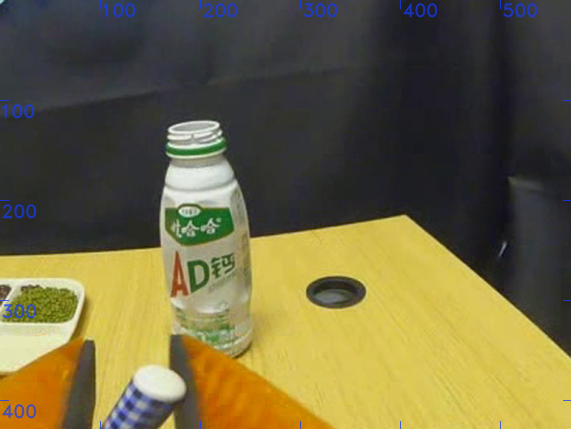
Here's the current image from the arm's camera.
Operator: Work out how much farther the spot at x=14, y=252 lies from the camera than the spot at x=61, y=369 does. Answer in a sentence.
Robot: From the camera, the spot at x=14, y=252 is more distant than the spot at x=61, y=369 by 19.3 in.
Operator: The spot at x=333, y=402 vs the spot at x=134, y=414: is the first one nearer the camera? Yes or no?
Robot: No.
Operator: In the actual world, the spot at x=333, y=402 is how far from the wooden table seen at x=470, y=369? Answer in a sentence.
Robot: The segment joining the spot at x=333, y=402 and the wooden table seen at x=470, y=369 has a length of 4.2 in.
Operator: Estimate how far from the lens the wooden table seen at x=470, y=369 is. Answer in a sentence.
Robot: The wooden table seen at x=470, y=369 is at a depth of 12.3 in.
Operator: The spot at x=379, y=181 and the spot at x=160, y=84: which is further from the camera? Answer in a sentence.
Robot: Ranking the spot at x=379, y=181 and the spot at x=160, y=84 by depth, the farther comes out as the spot at x=379, y=181.
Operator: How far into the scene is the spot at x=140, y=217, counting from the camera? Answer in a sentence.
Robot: The distance from the camera to the spot at x=140, y=217 is 25.1 in.
